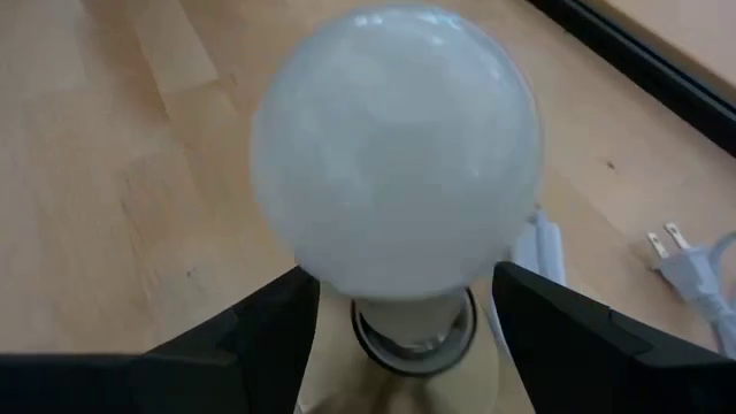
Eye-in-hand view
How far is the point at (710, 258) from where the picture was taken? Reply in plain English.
Approximately 20.6 centimetres.
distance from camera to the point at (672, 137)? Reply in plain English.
It's about 27.5 centimetres away.
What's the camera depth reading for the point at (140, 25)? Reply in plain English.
Depth: 31.0 centimetres.
